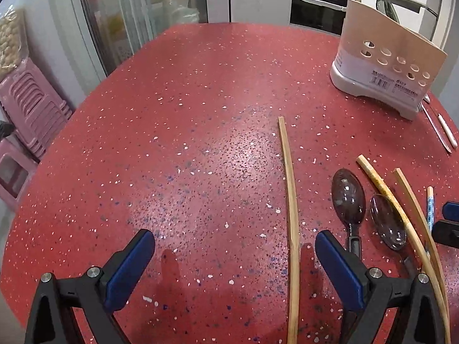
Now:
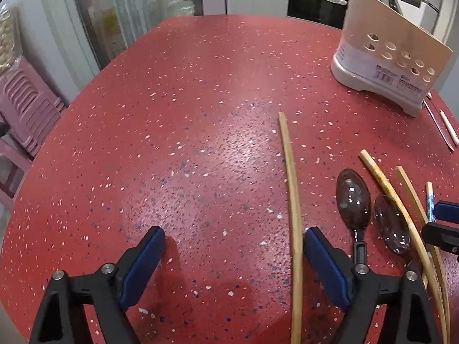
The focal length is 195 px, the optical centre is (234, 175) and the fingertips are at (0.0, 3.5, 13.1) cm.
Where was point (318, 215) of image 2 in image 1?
[314, 210]
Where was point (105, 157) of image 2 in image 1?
[114, 156]
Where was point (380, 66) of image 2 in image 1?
[376, 72]
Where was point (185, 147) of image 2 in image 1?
[191, 148]
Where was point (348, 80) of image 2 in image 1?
[346, 86]
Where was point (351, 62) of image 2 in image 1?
[349, 68]
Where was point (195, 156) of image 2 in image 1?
[200, 155]
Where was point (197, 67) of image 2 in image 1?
[202, 74]
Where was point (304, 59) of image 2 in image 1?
[304, 66]
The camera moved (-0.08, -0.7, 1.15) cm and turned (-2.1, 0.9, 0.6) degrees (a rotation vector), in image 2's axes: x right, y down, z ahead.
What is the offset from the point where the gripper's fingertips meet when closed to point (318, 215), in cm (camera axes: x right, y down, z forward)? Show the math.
In image 1: (314, 210)
Lens distortion: small
Without the rotation = (314, 210) rotated by (2.1, -0.9, -0.6) degrees = (310, 202)
Disparity in y = 202 - 215 = -13 px
Pixels from centre = 202 - 175 = 27 px
Depth = (focal length · move down - pixels from centre · move ahead) / disparity = (195 · (-0.7) - 27 · 1.15) / (-13) = (-136.5 - 31.05) / (-13) = -167.55 / (-13) = 12.9 cm
Right of the camera ≈ 6.0 cm
Down from the camera ≈ 2.8 cm
From the fingertips = (right, down, depth) - fingertips = (6.0, 2.8, 12.9) - (0.0, 3.5, 13.1) = (6.0, -0.7, -0.2) cm
Would the fingertips close on that exact spot? no
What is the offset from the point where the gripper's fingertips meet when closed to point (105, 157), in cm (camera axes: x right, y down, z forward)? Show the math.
In image 1: (114, 156)
Lens distortion: too large to triangulate
Depth by eye ≈ 15.6 cm
Right of the camera ≈ -12.3 cm
Down from the camera ≈ -1.7 cm
From the fingertips = (right, down, depth) - fingertips = (-12.3, -1.7, 15.6) - (0.0, 3.5, 13.1) = (-12.3, -5.2, 2.5) cm
Would the fingertips close on that exact spot? no
